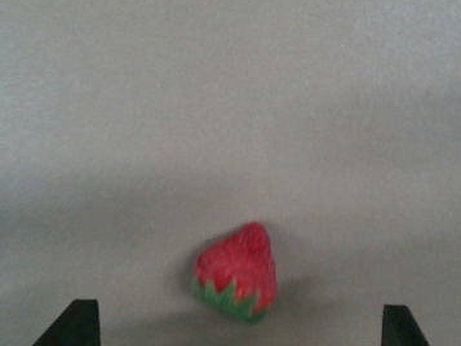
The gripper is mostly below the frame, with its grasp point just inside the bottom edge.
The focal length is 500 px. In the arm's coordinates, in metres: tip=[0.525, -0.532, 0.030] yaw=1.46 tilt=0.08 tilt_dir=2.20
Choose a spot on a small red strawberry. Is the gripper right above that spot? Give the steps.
Small red strawberry: at (235, 280)
Spot straight below the gripper: (241, 315)
Offset right in the picture ~ -0.002 m
Offset up in the picture ~ 0.013 m
Picture right, in the arm's axes = (cos(yaw), sin(yaw)) = (cos(1.46), sin(1.46)) = (0.111, 0.994)
Picture up, in the arm's axes = (-sin(yaw), cos(yaw)) = (-0.994, 0.111)
Move = offset right * picture right + offset up * picture up = -0.002 * (0.111, 0.994) + 0.013 * (-0.994, 0.111) = (-0.013, -0.001) m
Target = tip + move = (0.525, -0.532) + (-0.013, -0.001) = (0.512, -0.533) m
Length of the move = sqrt((-0.013)**2 + (-0.001)**2) = 0.013 m
Lined up (within 0.02 m)? 0.013 < 0.02, so yes
